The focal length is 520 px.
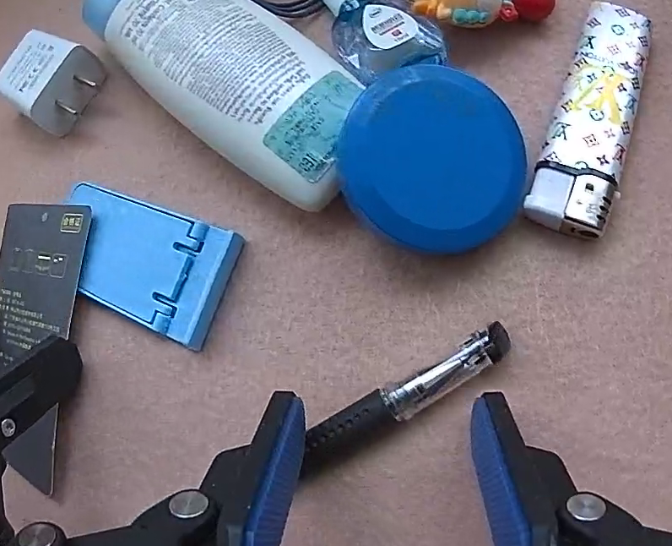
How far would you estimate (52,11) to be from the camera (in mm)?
224

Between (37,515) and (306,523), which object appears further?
(37,515)

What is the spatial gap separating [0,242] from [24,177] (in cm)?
2.9

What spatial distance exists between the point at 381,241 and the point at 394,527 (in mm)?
77

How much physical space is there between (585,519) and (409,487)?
6.0cm

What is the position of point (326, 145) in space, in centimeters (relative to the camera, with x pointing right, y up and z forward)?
(-0.3, 3.4, 13.6)

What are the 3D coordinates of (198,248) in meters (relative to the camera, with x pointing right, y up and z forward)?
(-0.042, 0.007, 0.154)

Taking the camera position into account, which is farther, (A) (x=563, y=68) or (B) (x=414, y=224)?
(A) (x=563, y=68)

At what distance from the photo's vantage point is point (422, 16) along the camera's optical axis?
0.143m

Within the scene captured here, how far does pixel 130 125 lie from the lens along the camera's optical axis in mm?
181

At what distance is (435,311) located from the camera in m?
0.135

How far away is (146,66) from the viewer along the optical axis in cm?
15.6

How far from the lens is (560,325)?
125 millimetres

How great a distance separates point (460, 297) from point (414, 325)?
0.047ft

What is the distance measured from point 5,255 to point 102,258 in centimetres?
5.1

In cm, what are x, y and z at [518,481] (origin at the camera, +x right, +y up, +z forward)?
(3.2, -3.7, 8.4)

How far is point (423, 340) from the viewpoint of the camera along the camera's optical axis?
13.3 centimetres

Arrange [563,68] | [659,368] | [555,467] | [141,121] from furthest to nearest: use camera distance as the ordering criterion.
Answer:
[141,121] → [563,68] → [659,368] → [555,467]

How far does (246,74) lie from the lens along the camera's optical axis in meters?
0.142

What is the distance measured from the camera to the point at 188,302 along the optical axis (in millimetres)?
151

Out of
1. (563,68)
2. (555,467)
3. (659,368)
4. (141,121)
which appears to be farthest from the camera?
(141,121)

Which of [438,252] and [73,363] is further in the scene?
[73,363]

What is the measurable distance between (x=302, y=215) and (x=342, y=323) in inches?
1.35
